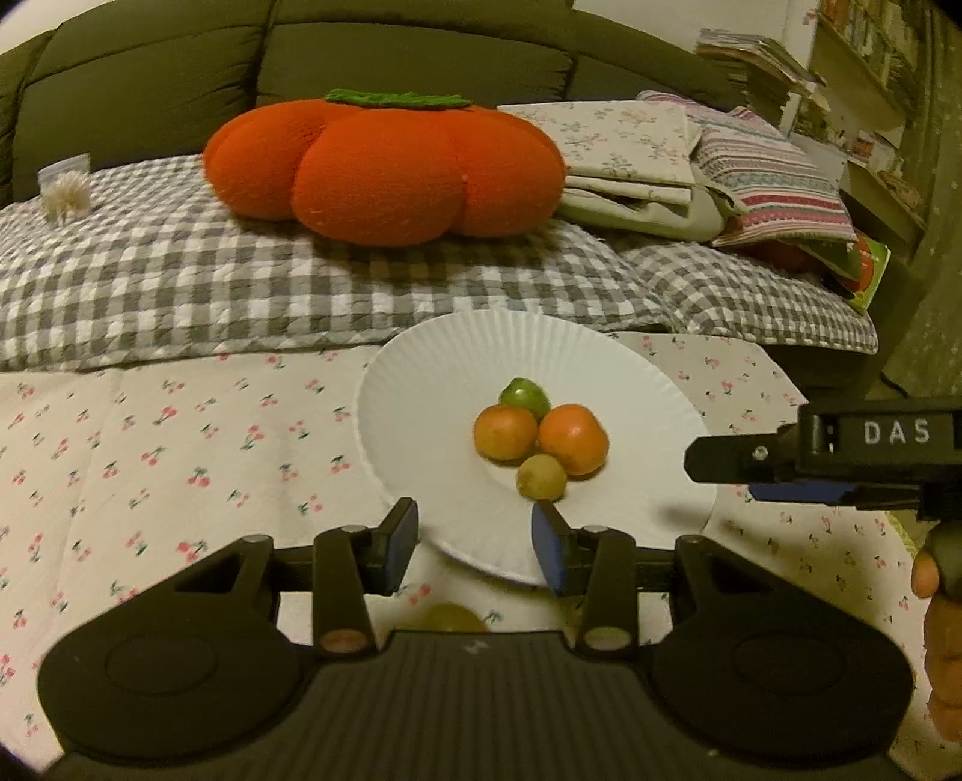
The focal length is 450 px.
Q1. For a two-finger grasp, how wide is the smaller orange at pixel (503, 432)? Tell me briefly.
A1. Approximately 3.7 centimeters.

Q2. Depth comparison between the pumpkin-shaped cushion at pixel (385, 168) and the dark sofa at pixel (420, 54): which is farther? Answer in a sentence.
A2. The dark sofa lies farther out.

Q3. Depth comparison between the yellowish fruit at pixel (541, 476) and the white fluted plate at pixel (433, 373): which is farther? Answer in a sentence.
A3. The white fluted plate is the farther one.

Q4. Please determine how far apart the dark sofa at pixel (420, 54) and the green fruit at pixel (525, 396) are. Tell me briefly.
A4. 71.9 centimeters or so.

